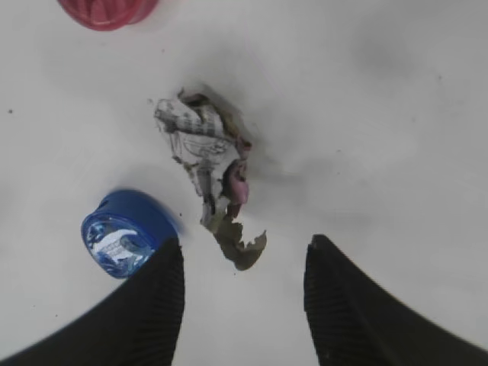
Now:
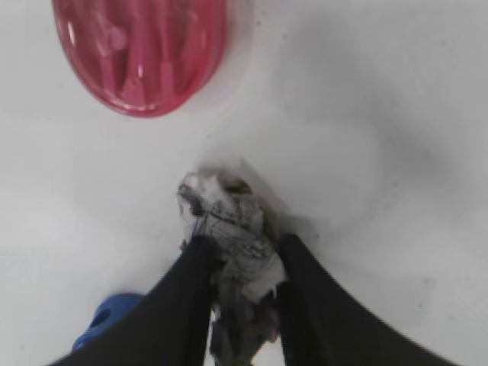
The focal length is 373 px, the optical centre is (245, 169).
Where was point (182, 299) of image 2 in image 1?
on the gripper
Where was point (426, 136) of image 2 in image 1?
[312, 33]
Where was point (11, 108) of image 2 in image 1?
[19, 47]
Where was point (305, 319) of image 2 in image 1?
on the gripper
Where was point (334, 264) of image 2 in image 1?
[267, 147]
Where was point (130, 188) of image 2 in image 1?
[110, 102]
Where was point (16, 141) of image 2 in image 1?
[26, 73]
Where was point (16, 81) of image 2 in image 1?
[21, 25]
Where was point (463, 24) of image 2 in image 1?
out of view
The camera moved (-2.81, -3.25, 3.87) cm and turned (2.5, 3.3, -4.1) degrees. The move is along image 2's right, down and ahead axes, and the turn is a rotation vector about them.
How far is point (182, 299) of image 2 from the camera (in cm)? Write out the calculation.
Same point in image 1: it moves with the camera, so can't triangulate
Depth ≈ 8.1 cm
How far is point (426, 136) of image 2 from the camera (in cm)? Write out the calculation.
Same point in image 1: (312, 33)
Lens distortion: small
Without the rotation = (312, 33) rotated by (-2.5, -3.3, 4.1) degrees = (298, 57)
Shift in x = 298 - 426 = -128 px
Pixels from centre = 298 - 245 = 53 px
Depth = (focal length * move right - pixels from centre * move ahead) / shift = (373 * (-2.81) - 53 * 3.87) / (-128) = (-1048.13 - 205.11) / (-128) = -1253.24 / (-128) = 9.8 cm
